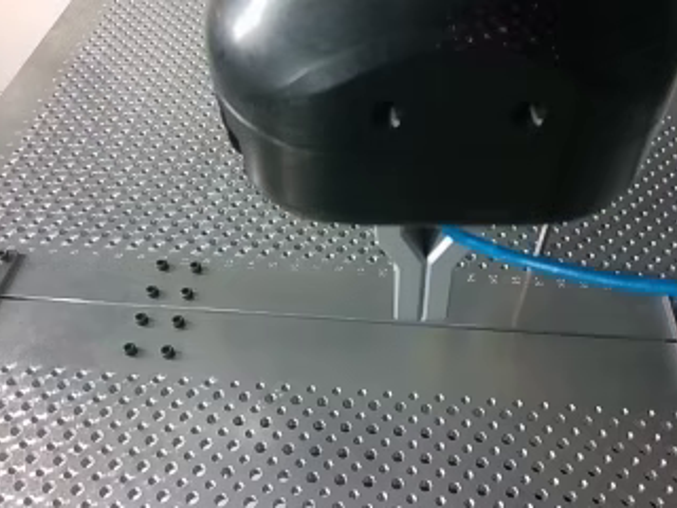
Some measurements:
The scene depth at point (553, 227) is 61 centimeters.
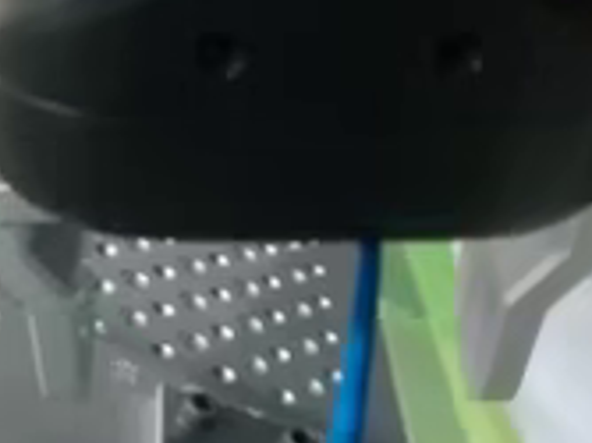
The scene depth at point (257, 331) is 34 centimeters.
